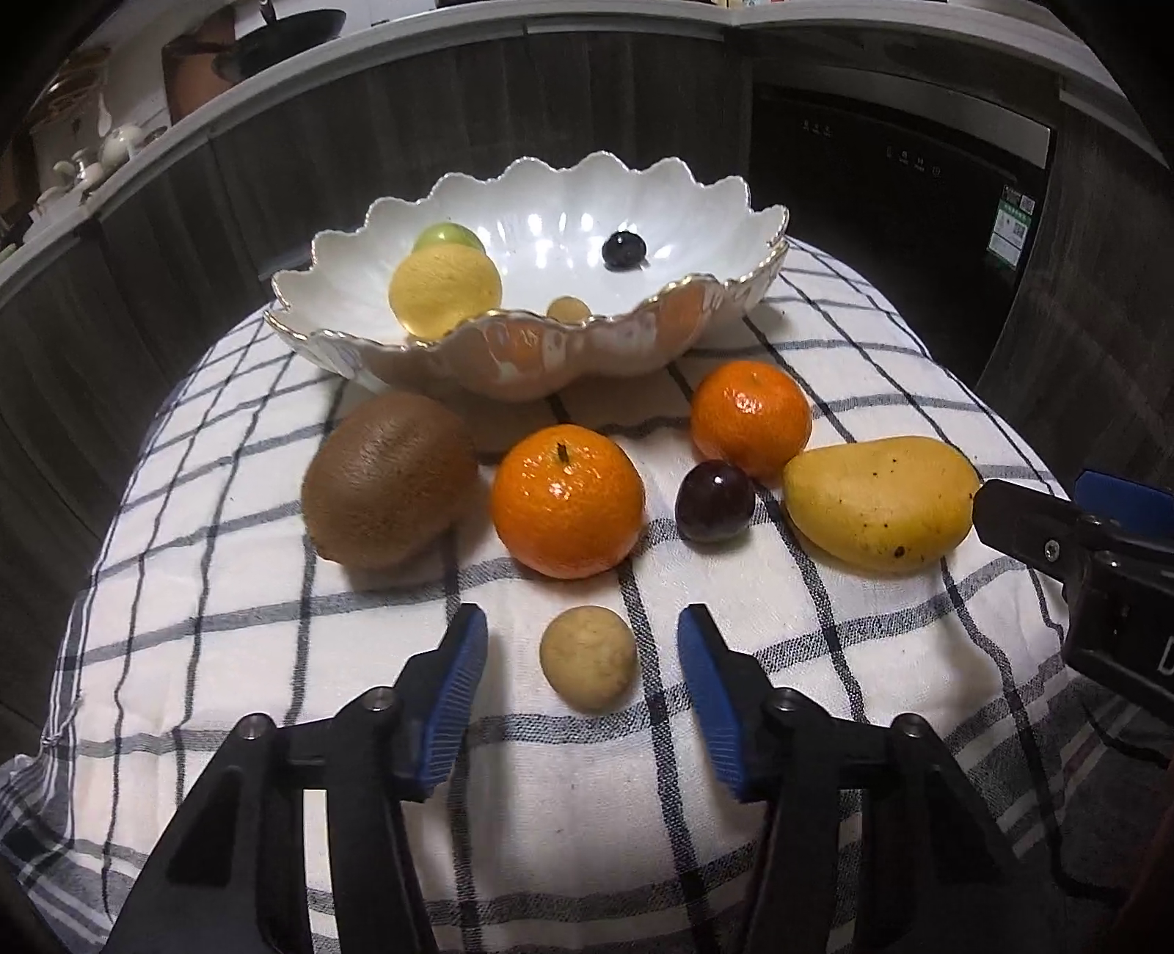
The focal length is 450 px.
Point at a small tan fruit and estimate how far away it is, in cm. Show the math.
Location: (588, 647)
Opposite edges: (553, 619), (625, 692)
Apparent size = sqrt((625 - 553)^2 + (692 - 619)^2) = 103 px
Physical size ≈ 2.6 cm
Distance from the camera = focal length * physical size / apparent size = 450 * 2.6 / 103 = 11.4 cm
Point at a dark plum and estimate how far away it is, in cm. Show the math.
Location: (715, 498)
Opposite edges: (715, 460), (715, 541)
Apparent size = 541 - 460 = 81 px
Physical size ≈ 2.6 cm
Distance from the camera = focal length * physical size / apparent size = 450 * 2.6 / 81 = 14.4 cm
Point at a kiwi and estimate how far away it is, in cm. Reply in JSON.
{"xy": [393, 478], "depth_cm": 12.2}
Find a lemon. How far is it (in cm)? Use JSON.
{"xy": [442, 286], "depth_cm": 18.9}
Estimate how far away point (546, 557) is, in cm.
12.8
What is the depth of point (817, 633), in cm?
12.3
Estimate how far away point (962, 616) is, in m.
0.117
